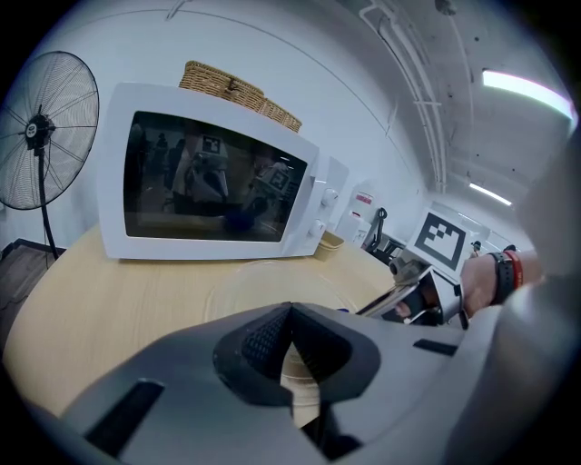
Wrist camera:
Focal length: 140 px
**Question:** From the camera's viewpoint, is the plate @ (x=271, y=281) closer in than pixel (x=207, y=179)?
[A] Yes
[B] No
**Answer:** [B] No

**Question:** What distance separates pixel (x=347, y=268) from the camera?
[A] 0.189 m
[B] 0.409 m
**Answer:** [B] 0.409 m

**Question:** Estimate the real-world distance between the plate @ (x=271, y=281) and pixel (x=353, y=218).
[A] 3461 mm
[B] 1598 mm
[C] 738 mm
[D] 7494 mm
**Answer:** [B] 1598 mm

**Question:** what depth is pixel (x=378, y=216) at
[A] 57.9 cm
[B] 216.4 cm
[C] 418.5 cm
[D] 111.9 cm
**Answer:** [B] 216.4 cm

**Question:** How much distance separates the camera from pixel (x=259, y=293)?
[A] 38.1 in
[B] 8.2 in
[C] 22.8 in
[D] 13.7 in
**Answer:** [B] 8.2 in

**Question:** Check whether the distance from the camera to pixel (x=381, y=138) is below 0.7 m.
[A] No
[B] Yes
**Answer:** [A] No

